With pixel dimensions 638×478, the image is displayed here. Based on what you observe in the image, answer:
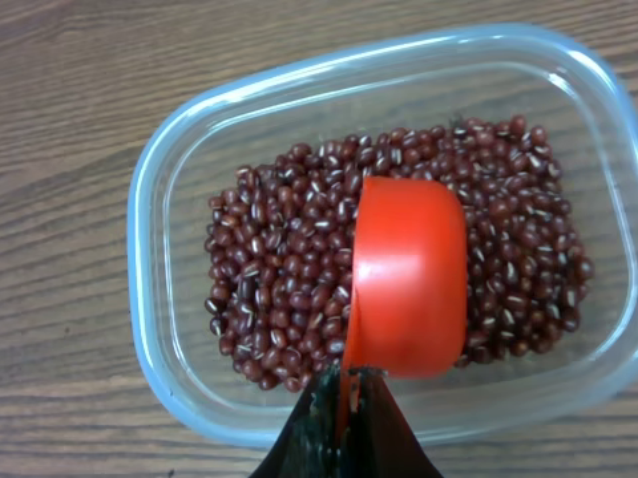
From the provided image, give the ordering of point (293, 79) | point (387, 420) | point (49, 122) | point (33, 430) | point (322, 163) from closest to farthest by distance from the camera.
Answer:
point (387, 420) → point (293, 79) → point (322, 163) → point (33, 430) → point (49, 122)

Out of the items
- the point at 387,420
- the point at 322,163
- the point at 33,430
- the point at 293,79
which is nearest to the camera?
the point at 387,420

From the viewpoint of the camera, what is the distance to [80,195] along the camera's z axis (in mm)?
245

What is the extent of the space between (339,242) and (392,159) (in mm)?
38

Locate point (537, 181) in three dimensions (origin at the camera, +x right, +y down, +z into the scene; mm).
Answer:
(80, -21, 151)

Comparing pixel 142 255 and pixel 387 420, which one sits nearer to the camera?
pixel 387 420

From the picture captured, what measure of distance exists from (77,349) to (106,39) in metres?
0.175

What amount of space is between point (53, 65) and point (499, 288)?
0.275 metres

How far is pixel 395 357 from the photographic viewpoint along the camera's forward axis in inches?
4.33

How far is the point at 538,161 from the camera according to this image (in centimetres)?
15.0

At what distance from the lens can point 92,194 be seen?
0.243 meters

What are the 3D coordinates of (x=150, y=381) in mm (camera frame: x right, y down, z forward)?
(-50, 43, 133)

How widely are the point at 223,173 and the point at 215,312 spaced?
85mm

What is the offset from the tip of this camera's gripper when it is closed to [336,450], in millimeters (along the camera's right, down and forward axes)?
(-6, -3, -30)

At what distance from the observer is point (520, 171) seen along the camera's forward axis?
0.502ft

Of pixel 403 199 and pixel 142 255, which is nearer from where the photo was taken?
pixel 403 199

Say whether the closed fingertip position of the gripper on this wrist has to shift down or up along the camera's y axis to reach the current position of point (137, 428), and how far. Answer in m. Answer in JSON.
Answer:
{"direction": "down", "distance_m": 0.056}

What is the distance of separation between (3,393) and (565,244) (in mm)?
275

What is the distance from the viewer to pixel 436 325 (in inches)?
4.17

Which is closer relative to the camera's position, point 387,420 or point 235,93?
point 387,420

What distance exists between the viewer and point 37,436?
0.744 feet

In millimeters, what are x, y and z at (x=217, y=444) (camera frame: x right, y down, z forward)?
(-46, 94, 202)

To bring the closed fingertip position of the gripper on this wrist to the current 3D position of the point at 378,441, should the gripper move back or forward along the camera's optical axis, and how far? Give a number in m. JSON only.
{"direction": "back", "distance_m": 0.032}

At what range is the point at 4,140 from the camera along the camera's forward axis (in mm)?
265

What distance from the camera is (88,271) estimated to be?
0.773 ft

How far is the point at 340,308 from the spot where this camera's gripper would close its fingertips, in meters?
0.045

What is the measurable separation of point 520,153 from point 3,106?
288mm
